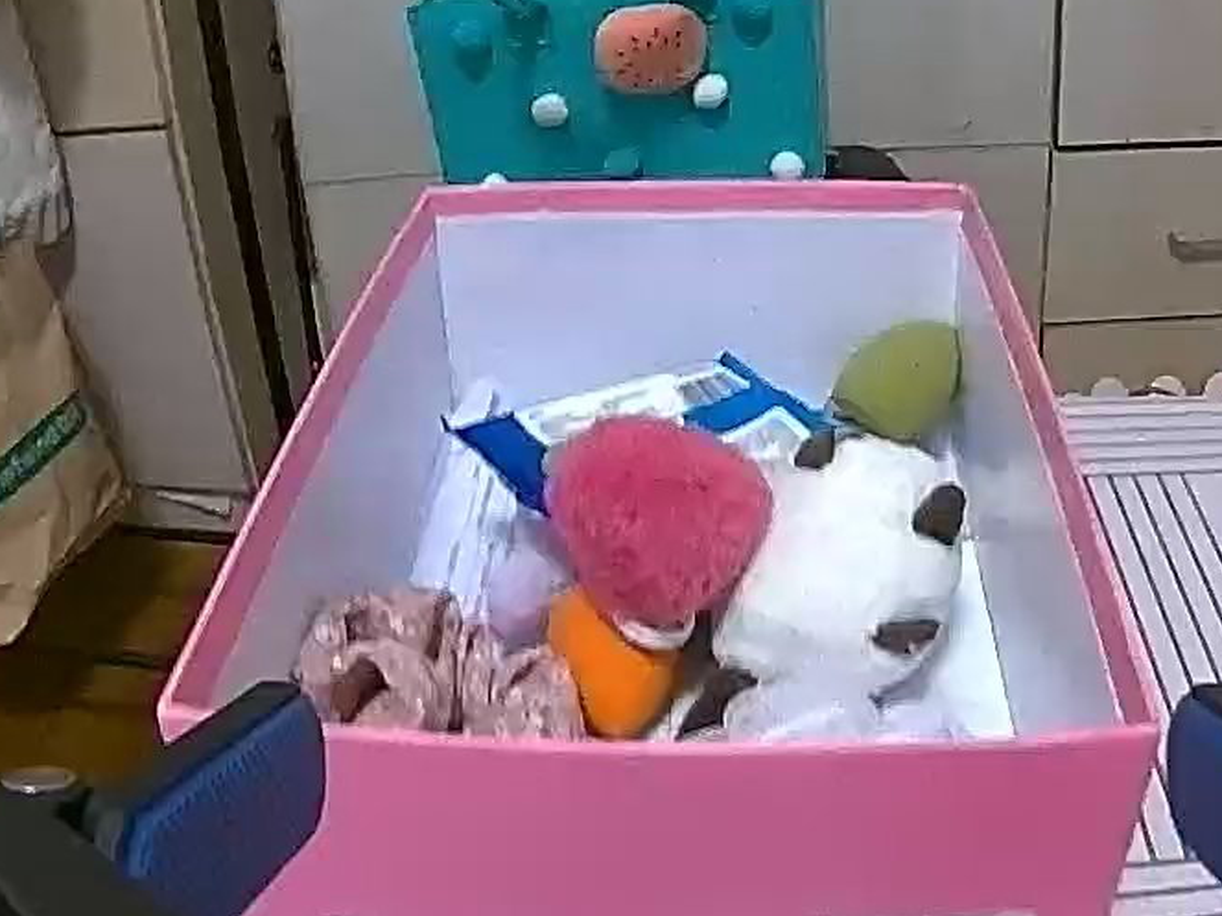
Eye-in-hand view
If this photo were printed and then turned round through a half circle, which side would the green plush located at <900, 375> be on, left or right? left
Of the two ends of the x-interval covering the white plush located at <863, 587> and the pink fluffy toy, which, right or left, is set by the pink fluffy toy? left
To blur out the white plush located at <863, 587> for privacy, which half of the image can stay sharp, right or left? left
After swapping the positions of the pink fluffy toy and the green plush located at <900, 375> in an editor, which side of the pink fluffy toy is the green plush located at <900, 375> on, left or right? left
